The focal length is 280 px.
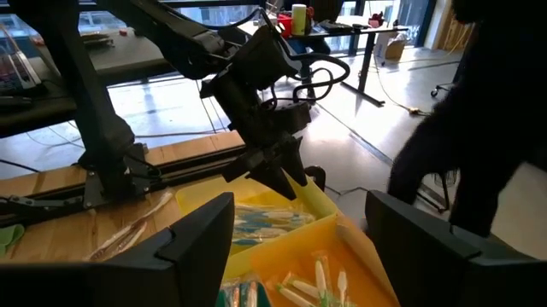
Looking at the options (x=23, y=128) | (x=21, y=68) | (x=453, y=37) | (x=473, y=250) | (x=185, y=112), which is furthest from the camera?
(x=453, y=37)

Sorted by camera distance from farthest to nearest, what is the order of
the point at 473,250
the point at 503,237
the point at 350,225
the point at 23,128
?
the point at 503,237 → the point at 23,128 → the point at 350,225 → the point at 473,250

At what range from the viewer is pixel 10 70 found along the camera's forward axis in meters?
0.94

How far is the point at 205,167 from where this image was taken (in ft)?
2.21

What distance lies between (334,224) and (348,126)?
2281 millimetres

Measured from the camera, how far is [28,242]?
494 millimetres

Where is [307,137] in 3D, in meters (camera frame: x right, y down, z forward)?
(0.252, -0.140, 2.469)

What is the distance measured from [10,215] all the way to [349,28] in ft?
8.45

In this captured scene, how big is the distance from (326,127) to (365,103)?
2.454ft

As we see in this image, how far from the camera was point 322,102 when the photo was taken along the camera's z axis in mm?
3101

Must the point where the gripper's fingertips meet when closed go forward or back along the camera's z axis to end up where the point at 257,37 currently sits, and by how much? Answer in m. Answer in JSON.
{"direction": "forward", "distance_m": 0.253}

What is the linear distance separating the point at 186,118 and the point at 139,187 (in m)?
2.25

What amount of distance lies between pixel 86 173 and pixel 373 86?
11.186 ft

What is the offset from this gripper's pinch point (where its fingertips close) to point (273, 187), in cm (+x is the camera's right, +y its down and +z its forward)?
(-1.8, 3.1, 29.6)

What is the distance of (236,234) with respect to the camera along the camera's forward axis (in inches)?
19.92

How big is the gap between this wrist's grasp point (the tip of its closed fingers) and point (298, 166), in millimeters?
337

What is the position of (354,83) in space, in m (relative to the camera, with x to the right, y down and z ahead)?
(0.941, -0.869, 3.454)

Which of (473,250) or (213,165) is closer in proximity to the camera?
(473,250)

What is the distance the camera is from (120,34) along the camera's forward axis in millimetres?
1203

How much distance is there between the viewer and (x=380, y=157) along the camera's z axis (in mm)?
2237

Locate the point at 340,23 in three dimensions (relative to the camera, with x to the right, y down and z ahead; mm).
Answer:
(576, -1218, 2575)

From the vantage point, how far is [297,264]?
1.534ft

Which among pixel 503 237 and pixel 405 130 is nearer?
pixel 503 237

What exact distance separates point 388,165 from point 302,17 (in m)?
1.36

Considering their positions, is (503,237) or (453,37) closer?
(503,237)

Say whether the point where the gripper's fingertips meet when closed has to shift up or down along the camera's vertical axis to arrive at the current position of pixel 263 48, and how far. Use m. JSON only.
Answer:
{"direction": "up", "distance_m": 0.155}

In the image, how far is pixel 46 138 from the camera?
2306 mm
